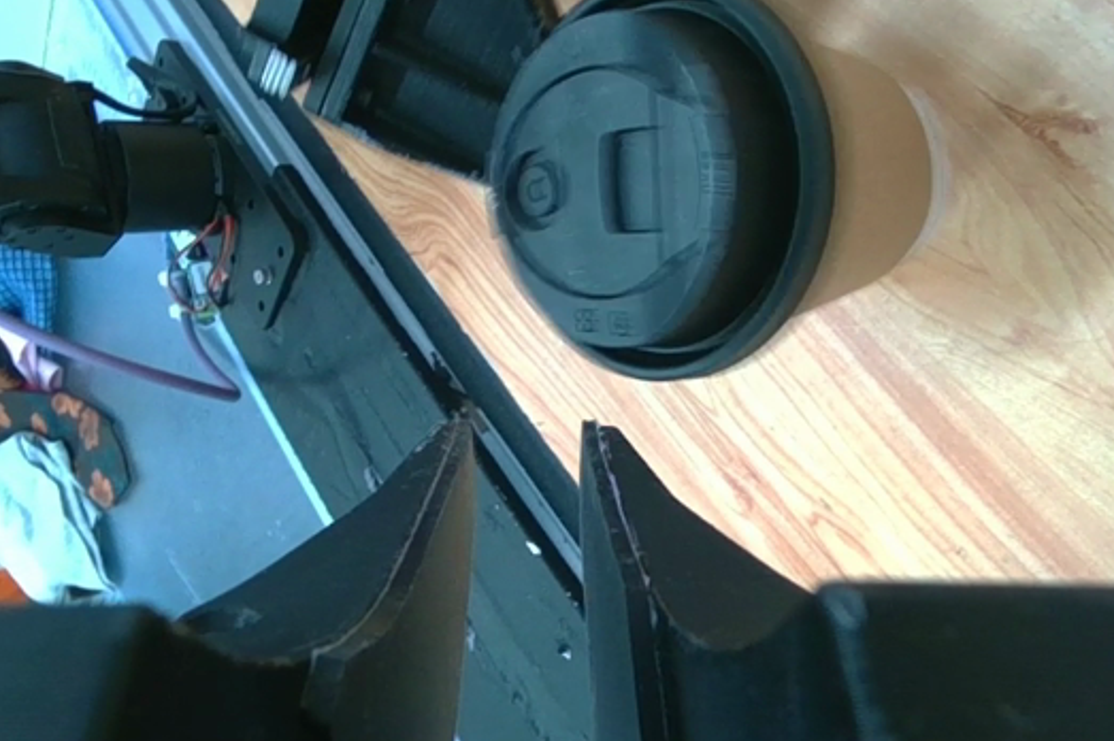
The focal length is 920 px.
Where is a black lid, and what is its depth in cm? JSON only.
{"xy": [665, 137], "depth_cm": 17.4}
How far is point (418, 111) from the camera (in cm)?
24.7
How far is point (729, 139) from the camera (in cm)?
16.7
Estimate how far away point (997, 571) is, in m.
0.248
